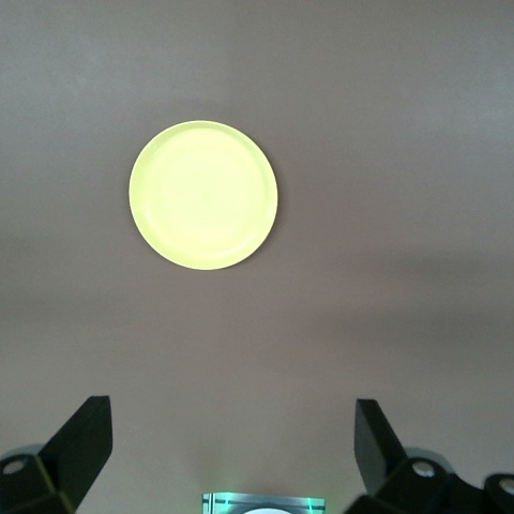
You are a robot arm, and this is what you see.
How much is the width of the yellow plate at column 201, row 182 (cm)? Format: JSON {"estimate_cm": 18.6}
